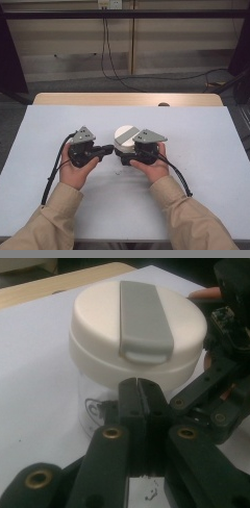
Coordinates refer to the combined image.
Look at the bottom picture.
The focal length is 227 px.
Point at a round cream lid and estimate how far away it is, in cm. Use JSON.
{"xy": [139, 329], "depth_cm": 11.1}
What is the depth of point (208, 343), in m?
0.157
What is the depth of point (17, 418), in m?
0.204
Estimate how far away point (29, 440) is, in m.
0.190
